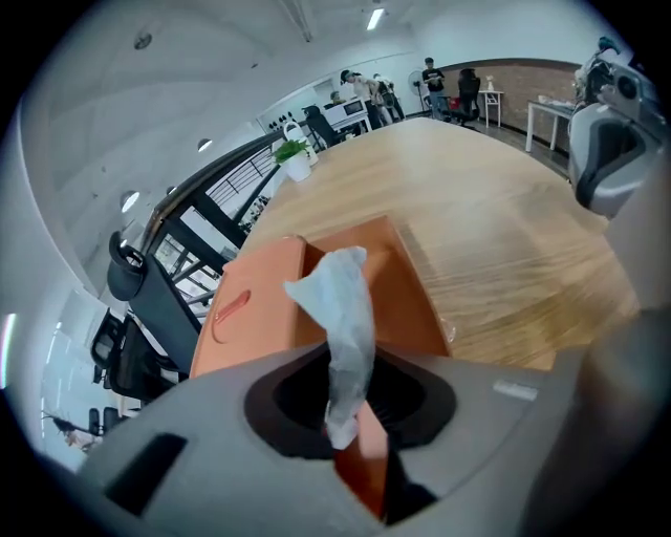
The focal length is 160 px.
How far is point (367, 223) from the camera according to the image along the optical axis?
0.533 ft

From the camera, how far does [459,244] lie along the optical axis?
0.549 ft

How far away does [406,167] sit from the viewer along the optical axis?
1.055ft

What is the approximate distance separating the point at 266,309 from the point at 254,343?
0.103 feet

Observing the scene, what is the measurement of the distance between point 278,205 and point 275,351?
511 mm

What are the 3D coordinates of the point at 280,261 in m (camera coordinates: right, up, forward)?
(-0.064, 0.005, 0.165)

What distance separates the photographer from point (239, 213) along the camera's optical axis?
616 millimetres

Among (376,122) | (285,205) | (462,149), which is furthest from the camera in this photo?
(376,122)

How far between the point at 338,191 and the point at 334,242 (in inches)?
9.91

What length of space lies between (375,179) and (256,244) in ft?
1.129

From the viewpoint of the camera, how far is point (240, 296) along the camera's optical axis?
0.531ft

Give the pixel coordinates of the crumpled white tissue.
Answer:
(341,305)

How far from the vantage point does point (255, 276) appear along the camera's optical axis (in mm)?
171

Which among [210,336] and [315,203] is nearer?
[210,336]

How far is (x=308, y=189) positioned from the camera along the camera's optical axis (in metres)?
0.469

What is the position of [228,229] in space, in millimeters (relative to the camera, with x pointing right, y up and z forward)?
(-444, 149, 547)

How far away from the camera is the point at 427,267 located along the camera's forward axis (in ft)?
0.562

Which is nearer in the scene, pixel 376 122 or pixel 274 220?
pixel 274 220
